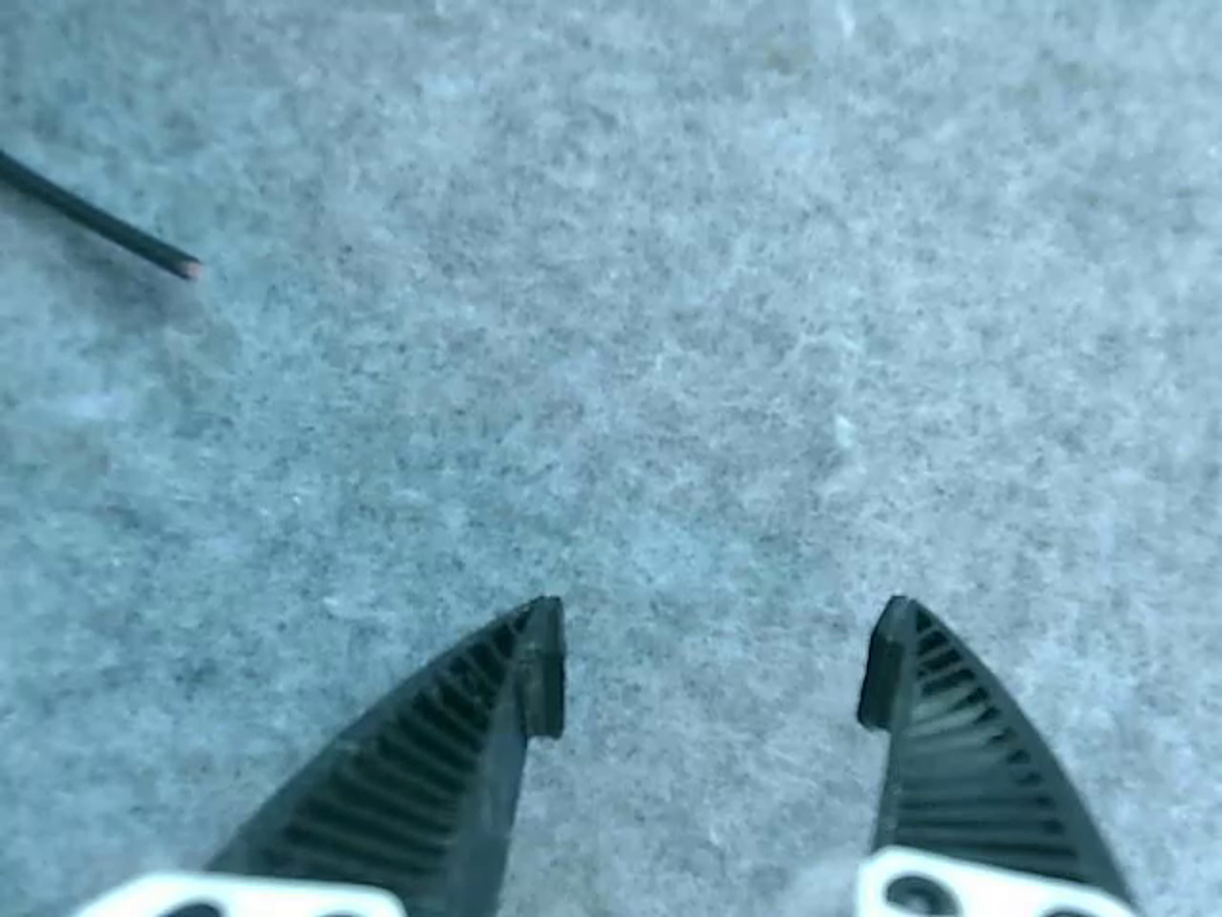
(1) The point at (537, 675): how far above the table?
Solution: 2.0 cm.
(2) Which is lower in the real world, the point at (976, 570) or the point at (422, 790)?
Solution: The point at (976, 570).
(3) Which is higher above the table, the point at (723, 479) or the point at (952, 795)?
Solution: The point at (952, 795).
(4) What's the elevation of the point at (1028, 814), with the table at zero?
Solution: 5.1 cm.
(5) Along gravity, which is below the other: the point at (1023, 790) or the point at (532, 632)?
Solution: The point at (532, 632).
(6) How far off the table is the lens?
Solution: 13.2 cm.
